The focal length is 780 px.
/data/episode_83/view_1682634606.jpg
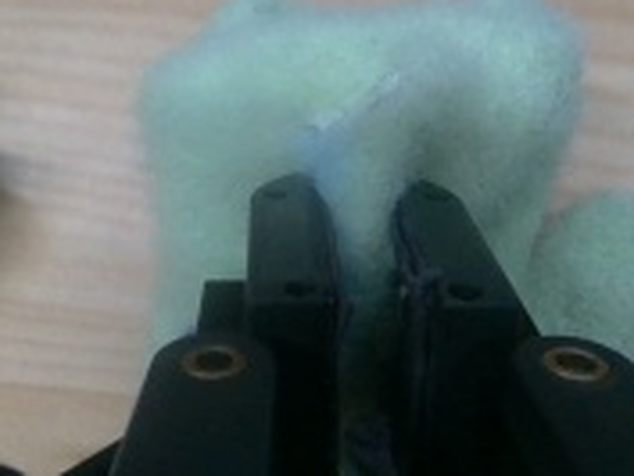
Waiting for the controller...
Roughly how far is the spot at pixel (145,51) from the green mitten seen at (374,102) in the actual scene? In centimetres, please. about 10.4 centimeters
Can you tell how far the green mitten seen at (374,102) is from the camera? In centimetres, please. about 9.1 centimeters
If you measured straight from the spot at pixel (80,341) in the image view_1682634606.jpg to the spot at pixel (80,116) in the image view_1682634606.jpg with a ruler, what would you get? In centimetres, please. about 5.4 centimeters
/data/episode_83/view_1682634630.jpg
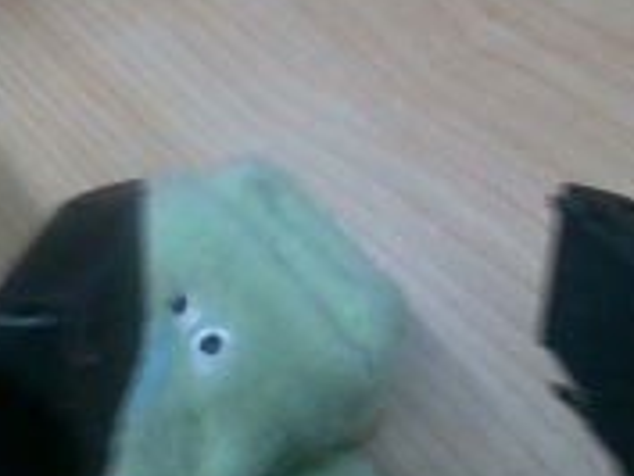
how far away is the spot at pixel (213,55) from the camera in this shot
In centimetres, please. about 25.7 centimeters
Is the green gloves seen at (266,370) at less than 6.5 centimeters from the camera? no
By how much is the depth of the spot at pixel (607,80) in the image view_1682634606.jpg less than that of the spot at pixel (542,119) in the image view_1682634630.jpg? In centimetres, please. 7.3 centimeters
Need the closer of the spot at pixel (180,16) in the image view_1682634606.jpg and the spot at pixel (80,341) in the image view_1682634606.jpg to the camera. the spot at pixel (80,341) in the image view_1682634606.jpg
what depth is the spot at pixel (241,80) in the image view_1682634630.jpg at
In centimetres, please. about 25.1 centimeters
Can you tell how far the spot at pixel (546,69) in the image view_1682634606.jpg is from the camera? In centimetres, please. about 9.5 centimeters
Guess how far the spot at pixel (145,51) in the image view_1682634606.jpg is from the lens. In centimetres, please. about 17.9 centimeters
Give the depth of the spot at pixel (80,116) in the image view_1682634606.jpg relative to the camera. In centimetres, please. about 17.3 centimeters
